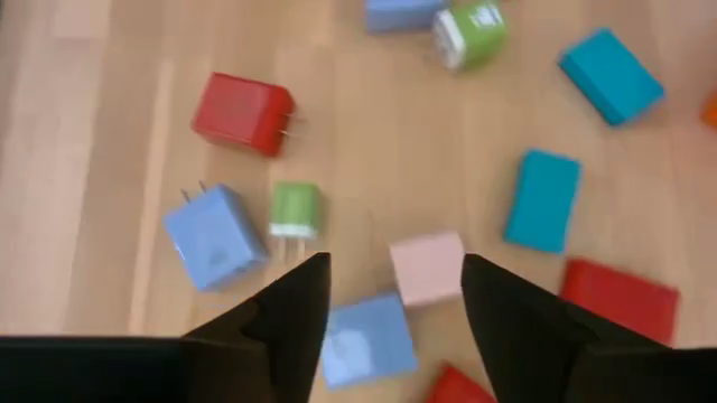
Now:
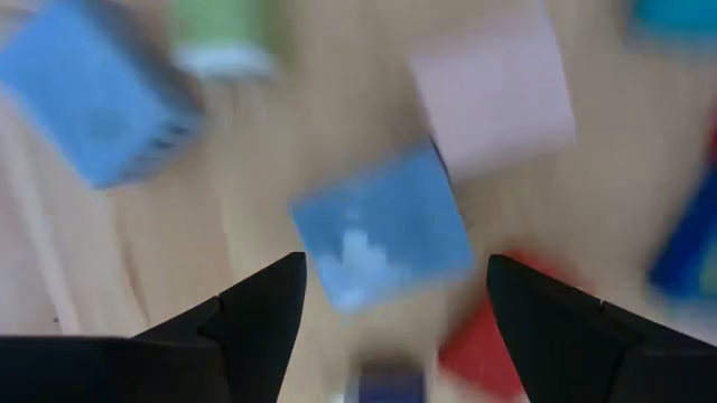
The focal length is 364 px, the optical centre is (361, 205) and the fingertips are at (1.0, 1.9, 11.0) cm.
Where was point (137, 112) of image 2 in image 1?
[237, 251]
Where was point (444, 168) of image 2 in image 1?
[401, 305]
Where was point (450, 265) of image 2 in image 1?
[401, 366]
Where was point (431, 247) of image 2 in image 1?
[391, 352]
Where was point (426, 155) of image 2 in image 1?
[392, 297]
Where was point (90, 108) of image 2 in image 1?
[211, 245]
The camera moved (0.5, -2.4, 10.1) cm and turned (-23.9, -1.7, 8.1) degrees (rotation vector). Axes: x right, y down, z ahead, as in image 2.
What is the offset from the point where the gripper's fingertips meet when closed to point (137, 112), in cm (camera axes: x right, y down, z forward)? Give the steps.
Same point in image 1: (237, 251)
Lens distortion: small
Corrected for the turn = (237, 251) rotated by (23.9, 1.7, -8.1) degrees = (243, 114)
Disparity in x = 243 - 137 = 106 px
Pixels from centre = 243 - 361 = -118 px
Depth = (focal length * move right - pixels from centre * move ahead) / disparity = (364 * 0.5 - (-118) * 10.1) / 106 = (182 - (-1191.8)) / 106 = 1373.8 / 106 = 13.0 cm
Right of the camera: about -8.2 cm
Down from the camera: about -3.3 cm
From the fingertips = (right, down, depth) - fingertips = (-8.2, -3.3, 13.0) - (1.0, 1.9, 11.0) = (-9.2, -5.2, 2.0) cm
Between the fingers? no
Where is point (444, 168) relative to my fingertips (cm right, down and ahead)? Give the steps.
Same point in image 1: (401, 305)
Lens distortion: small
Corrected for the turn = (401, 305) rotated by (23.9, 1.7, -8.1) degrees = (414, 144)
Disparity in x = 414 - 444 = -30 px
Pixels from centre = 414 - 361 = 53 px
Depth = (focal length * move right - pixels from centre * move ahead) / disparity = (364 * 0.5 - 53 * 10.1) / (-30) = (182 - 535.3) / (-30) = -353.3 / (-30) = 11.8 cm
Right of the camera = (x - centre x) * depth / focal length = (444 - 361) * 11.8 / 364 = 2.7 cm
Down from the camera = (y - centre y) * depth / focal length = (168 - 205) * 11.8 / 364 = -1.2 cm
From the fingertips = (right, down, depth) - fingertips = (2.7, -1.2, 11.8) - (1.0, 1.9, 11.0) = (1.7, -3.1, 0.8) cm
Between the fingers? no
